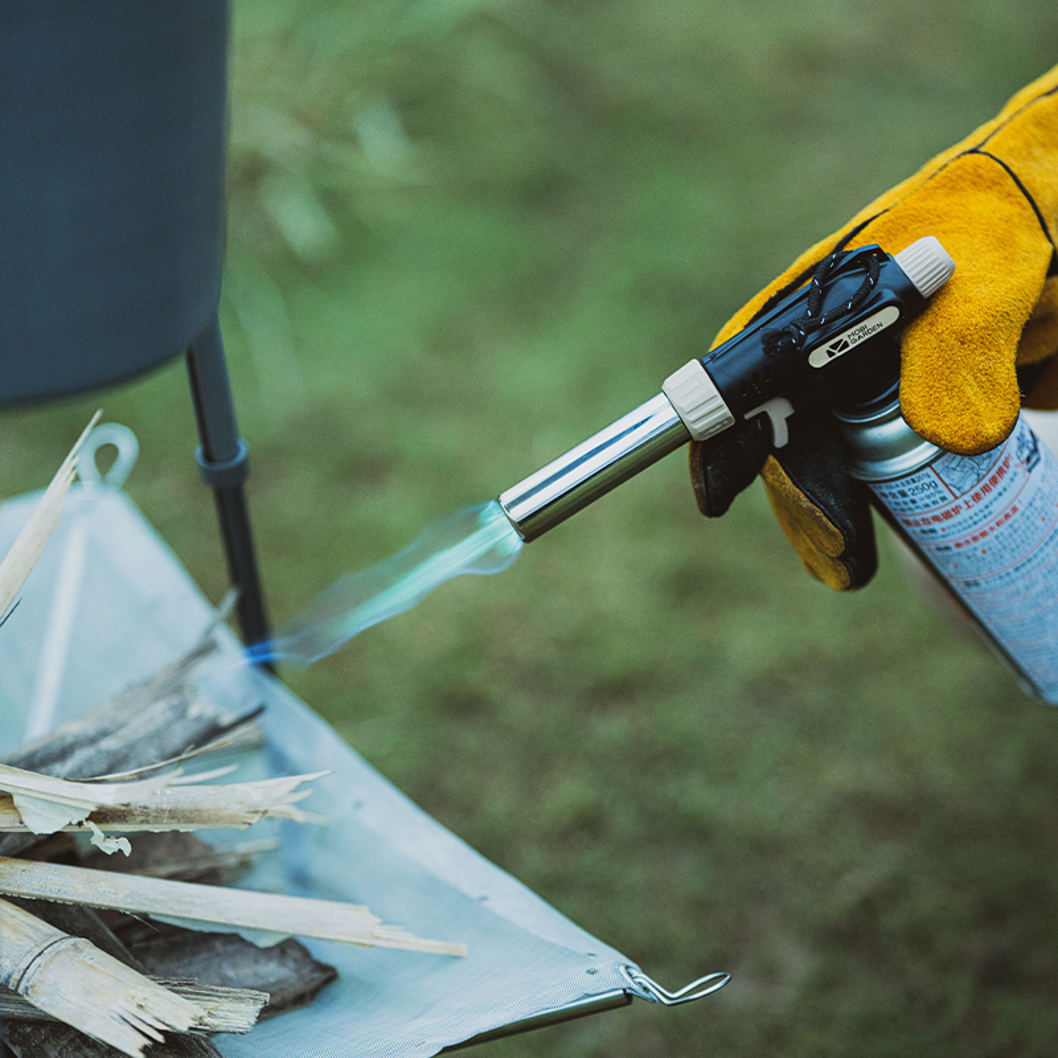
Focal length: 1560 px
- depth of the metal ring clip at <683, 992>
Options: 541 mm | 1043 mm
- 541 mm
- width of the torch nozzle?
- 19 mm
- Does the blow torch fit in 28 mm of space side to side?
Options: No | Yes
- No
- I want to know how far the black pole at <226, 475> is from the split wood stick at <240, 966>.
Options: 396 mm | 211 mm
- 211 mm
